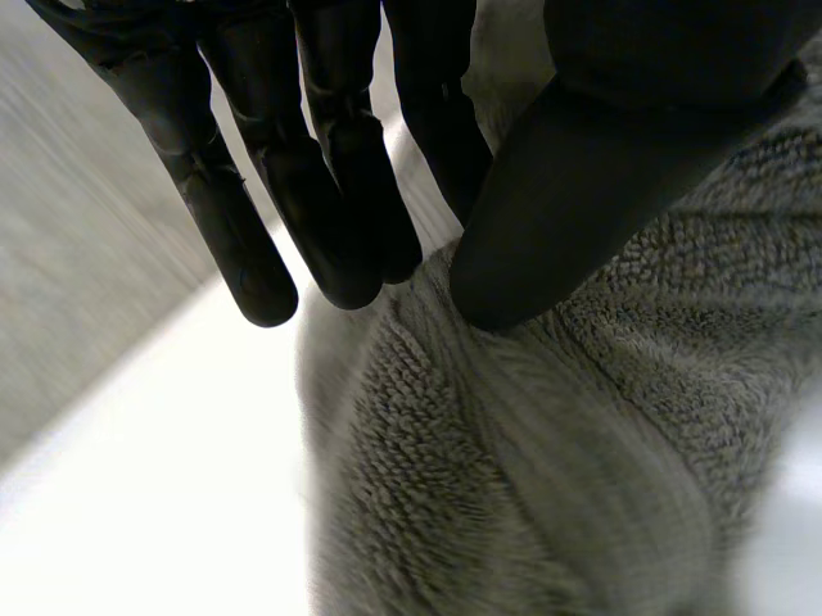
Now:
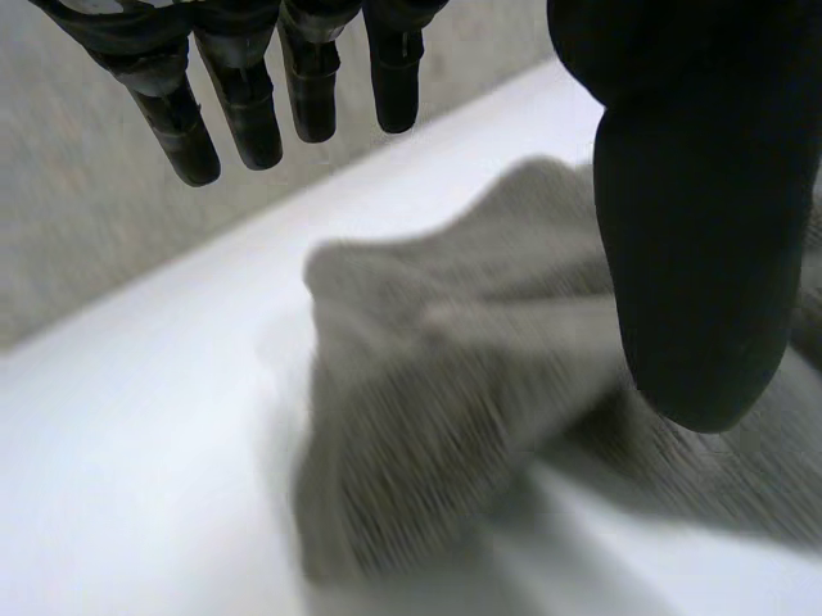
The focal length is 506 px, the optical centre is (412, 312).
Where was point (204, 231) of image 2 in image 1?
[53, 407]
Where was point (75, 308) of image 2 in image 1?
out of view
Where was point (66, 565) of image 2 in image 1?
out of view
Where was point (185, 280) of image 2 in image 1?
[34, 477]
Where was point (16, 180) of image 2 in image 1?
out of view
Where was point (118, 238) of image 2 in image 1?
out of view
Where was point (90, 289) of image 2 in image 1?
out of view
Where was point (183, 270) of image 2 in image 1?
[31, 465]
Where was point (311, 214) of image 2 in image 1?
[179, 347]
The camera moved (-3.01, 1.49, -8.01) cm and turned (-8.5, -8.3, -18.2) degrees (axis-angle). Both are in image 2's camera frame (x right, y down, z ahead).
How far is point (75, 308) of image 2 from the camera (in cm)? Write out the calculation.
Same point in image 1: out of view, so can't triangulate
Depth by eye ≈ 64.0 cm
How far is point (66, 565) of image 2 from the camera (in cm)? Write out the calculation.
Same point in image 1: out of view, so can't triangulate
Depth by eye ≈ 35.0 cm
